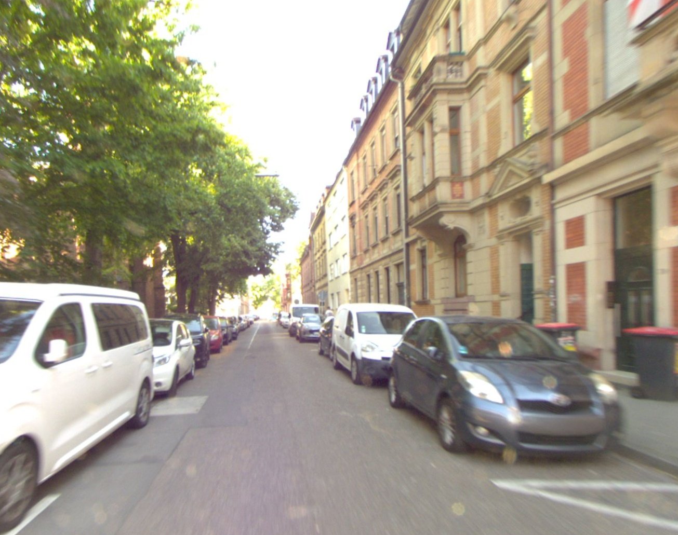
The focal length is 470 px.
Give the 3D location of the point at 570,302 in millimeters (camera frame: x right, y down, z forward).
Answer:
(4591, 770, 10431)

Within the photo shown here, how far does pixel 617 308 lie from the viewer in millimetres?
9378

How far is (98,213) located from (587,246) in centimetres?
1112

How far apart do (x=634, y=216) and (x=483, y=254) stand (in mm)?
3856

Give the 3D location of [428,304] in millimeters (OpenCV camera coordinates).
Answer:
(3276, 1506, 18792)

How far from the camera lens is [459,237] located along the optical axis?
52.8 ft

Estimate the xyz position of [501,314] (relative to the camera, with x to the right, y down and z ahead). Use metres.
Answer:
(4.17, 1.30, 13.30)

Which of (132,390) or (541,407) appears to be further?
(132,390)

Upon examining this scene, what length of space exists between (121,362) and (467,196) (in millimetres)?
11877

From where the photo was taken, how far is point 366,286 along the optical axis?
30.0 metres

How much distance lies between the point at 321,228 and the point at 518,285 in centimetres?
4070

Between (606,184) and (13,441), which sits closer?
(13,441)

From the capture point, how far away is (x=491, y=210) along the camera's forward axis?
14.0 metres

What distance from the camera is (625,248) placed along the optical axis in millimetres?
9687

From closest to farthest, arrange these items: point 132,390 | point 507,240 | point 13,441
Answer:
1. point 13,441
2. point 132,390
3. point 507,240

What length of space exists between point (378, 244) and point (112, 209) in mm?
15851

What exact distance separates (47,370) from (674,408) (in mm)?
8034

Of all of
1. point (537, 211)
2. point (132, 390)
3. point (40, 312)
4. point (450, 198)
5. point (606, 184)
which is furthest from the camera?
point (450, 198)

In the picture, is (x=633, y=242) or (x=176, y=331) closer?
(x=176, y=331)

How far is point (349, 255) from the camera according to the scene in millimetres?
34505

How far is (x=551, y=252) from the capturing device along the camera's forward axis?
11087 millimetres

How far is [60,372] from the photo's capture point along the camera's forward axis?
3879mm

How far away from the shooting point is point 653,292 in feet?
29.1
